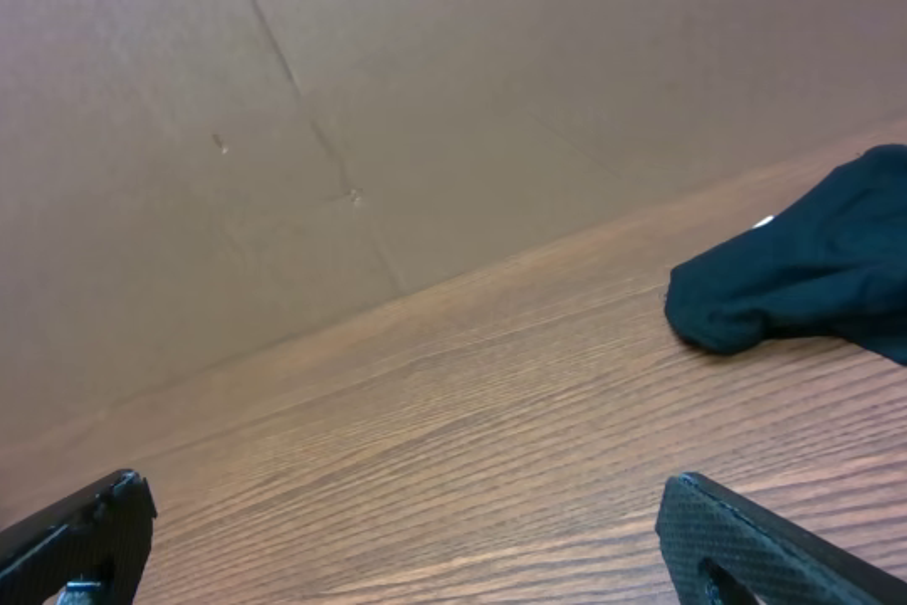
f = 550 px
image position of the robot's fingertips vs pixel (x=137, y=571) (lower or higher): higher
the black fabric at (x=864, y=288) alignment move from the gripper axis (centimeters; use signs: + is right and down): (+24.9, +4.5)
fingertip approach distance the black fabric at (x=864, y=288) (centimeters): 20.1
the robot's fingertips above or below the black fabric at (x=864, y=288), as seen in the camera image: below
